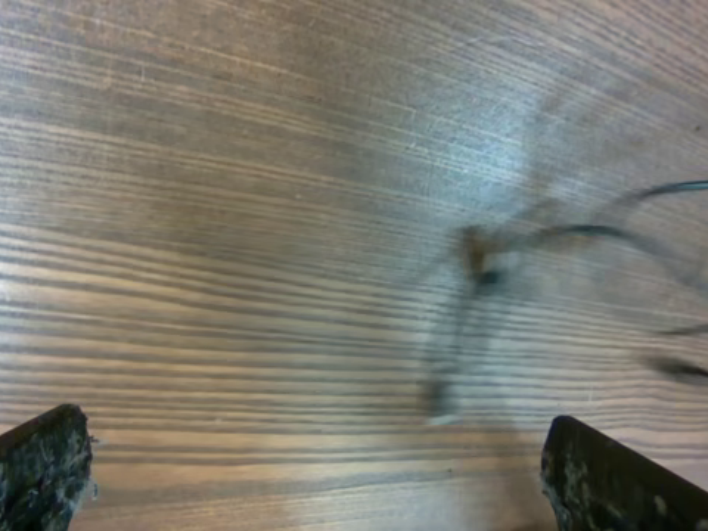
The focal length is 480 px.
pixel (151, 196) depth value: 17 cm
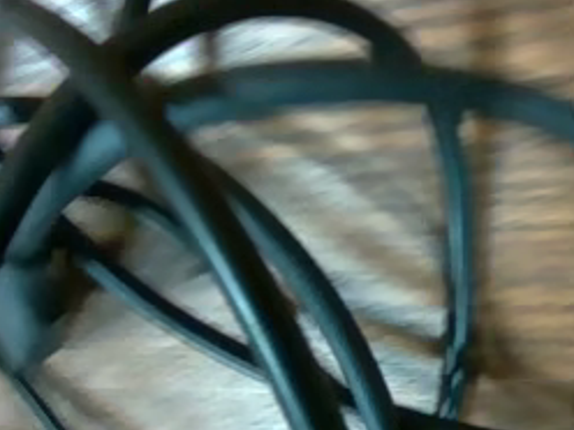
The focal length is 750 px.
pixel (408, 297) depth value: 10 cm
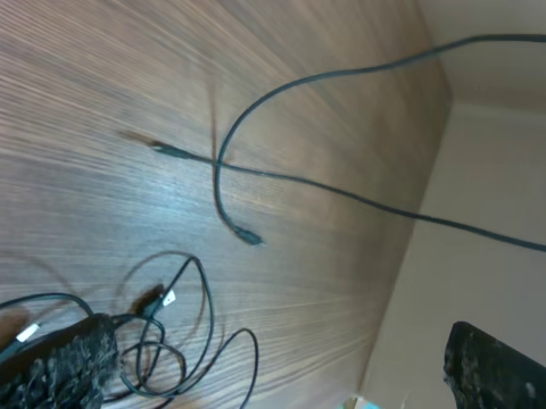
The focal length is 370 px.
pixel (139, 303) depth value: 31 cm
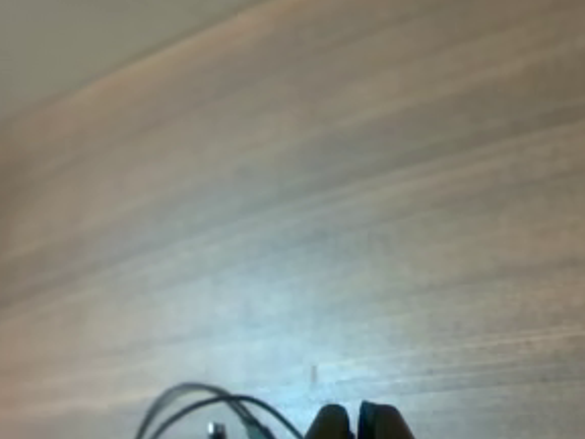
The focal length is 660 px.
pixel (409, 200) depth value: 49 cm
